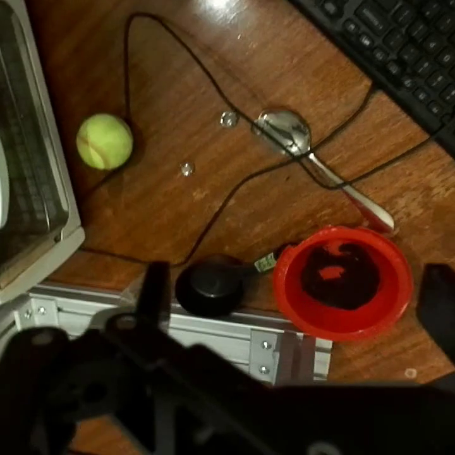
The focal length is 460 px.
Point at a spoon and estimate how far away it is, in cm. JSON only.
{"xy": [293, 126], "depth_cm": 49.9}
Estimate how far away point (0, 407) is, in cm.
8.6
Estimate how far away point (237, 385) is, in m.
0.087
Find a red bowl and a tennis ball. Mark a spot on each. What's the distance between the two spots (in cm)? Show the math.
Red bowl: pixel (395, 287), depth ~ 51.4 cm
Tennis ball: pixel (105, 141), depth ~ 51.0 cm
Gap in the image plane ~ 35.8 cm
Depth gap = 51.4 - 51.0 = 0.4 cm
Distance = sqrt(gap in the image plane**2 + depth gap**2) = sqrt(35.8**2 + 0.4**2) = 35.8 cm
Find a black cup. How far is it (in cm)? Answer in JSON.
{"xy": [212, 284], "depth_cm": 61.0}
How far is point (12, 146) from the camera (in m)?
0.542
